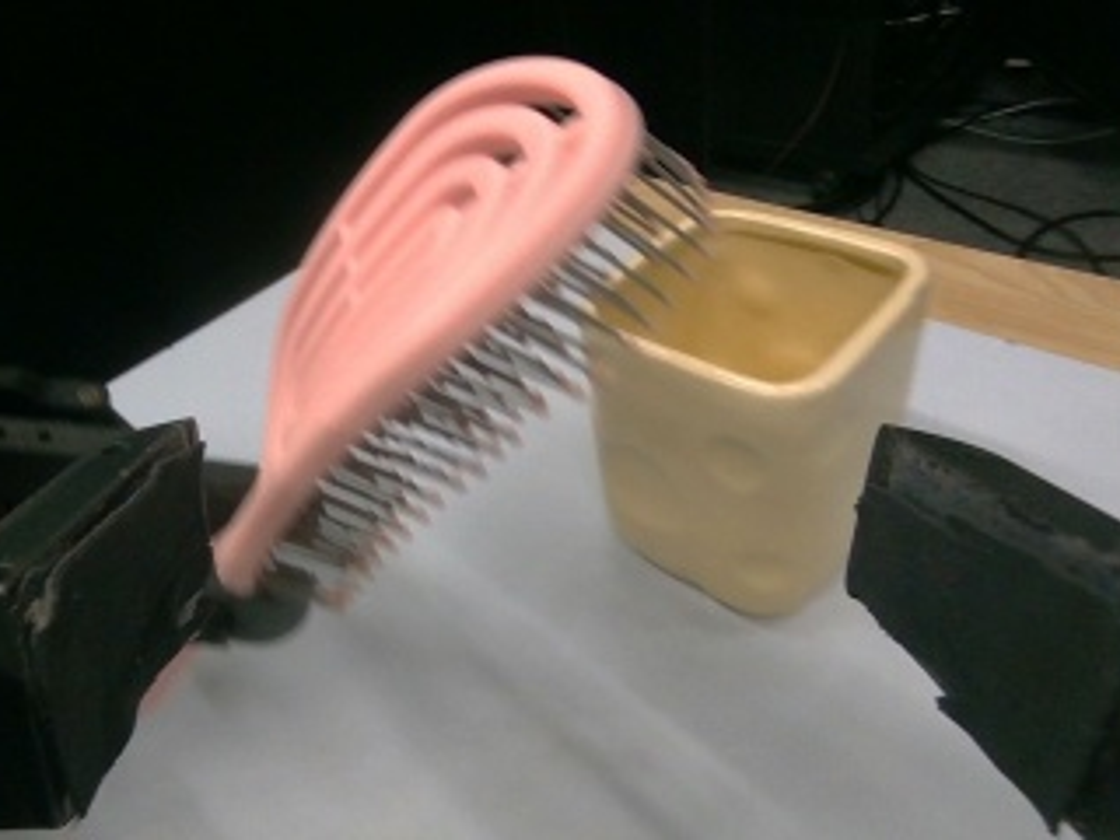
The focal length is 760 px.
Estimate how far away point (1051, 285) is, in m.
0.387
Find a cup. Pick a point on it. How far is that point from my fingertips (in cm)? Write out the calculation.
Where the fingertips would meet: pixel (510, 463), depth ≈ 11.2 cm
Cup: pixel (761, 404), depth ≈ 19.9 cm
Forward = object depth − fingertip depth = 19.9 − 11.2 = 8.7 cm
Right of the fingertips ≈ 7.3 cm
Down from the fingertips ≈ -1.0 cm
Distance = √(forward² + right² + down²) = √(8.7² + 7.3² + (-1.0)²) = 11.4 cm
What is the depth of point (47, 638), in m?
0.061
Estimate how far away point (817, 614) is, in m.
0.266
